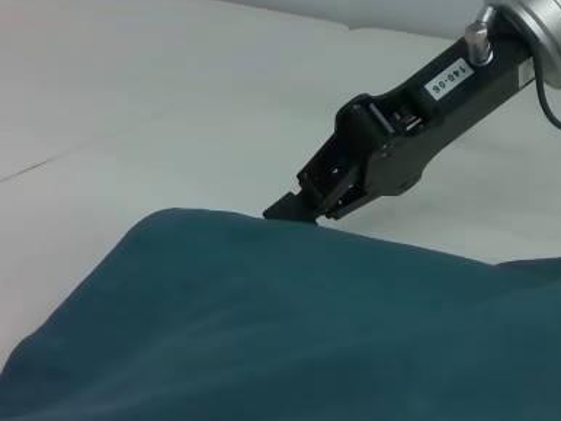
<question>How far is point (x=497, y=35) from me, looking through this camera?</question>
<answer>about 40.9cm</answer>
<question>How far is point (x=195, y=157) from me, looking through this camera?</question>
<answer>about 56.6cm</answer>
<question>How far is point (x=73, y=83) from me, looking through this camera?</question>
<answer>about 69.2cm</answer>
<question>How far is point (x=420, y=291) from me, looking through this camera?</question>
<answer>about 41.4cm</answer>
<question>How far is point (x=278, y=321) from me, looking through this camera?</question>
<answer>about 38.8cm</answer>
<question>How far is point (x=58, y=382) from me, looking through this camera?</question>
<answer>about 34.4cm</answer>
